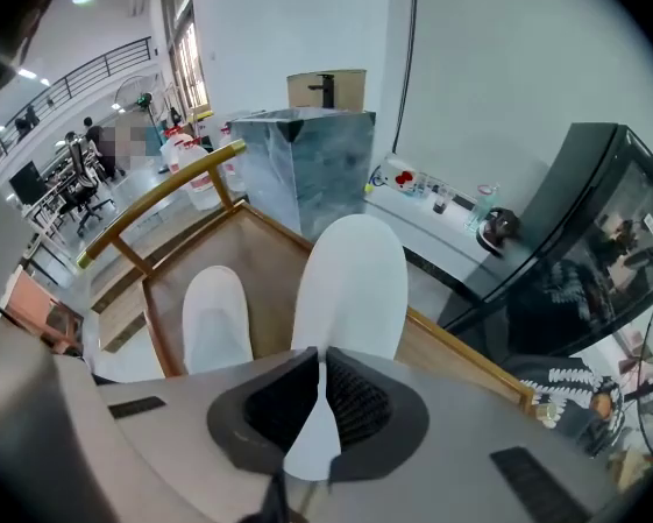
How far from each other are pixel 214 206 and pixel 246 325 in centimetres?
144.4

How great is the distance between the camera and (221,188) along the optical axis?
1.105 ft

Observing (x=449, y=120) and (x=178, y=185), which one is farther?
(x=449, y=120)

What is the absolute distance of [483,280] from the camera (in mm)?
803

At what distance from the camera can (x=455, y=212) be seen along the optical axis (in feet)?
2.851

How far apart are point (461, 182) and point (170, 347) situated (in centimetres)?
131.6

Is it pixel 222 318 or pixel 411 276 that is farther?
pixel 411 276

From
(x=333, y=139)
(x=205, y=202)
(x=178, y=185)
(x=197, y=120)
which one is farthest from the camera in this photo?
(x=197, y=120)

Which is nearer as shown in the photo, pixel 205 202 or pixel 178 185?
pixel 178 185

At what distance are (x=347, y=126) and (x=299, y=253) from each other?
2.100 feet

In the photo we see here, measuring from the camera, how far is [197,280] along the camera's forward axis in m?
0.258

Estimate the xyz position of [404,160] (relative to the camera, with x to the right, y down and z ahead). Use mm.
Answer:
(465, -602, 912)

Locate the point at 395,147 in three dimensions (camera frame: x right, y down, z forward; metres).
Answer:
(0.439, -0.726, 0.963)

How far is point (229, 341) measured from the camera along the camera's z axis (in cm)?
20.7

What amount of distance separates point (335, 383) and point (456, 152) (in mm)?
1152

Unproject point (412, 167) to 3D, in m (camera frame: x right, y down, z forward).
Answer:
(0.486, -0.530, 0.863)

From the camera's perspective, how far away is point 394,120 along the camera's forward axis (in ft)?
2.674

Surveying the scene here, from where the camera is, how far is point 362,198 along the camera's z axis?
3.496ft

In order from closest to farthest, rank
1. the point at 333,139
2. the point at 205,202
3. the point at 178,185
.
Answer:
the point at 178,185 < the point at 333,139 < the point at 205,202

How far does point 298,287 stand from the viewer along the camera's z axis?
0.866 ft

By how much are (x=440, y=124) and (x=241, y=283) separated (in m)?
1.150

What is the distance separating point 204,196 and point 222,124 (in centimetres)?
91.5

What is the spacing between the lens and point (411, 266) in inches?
44.61
